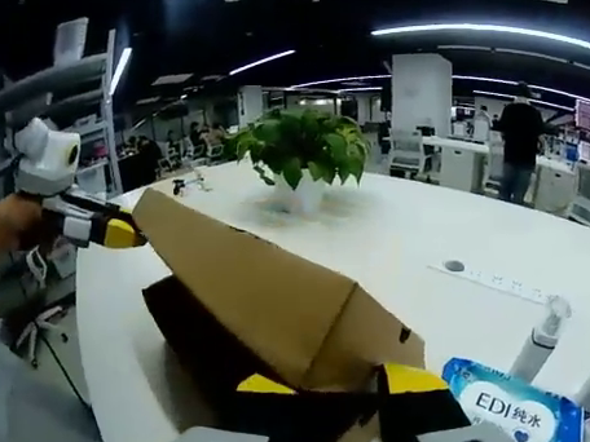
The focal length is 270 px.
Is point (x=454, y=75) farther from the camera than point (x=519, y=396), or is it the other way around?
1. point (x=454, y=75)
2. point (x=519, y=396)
1
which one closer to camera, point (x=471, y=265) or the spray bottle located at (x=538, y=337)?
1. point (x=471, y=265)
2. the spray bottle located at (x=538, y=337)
2
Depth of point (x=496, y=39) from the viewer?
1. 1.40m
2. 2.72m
2
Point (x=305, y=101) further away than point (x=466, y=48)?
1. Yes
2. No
1
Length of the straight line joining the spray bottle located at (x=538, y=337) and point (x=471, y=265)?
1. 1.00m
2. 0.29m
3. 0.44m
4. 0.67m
2
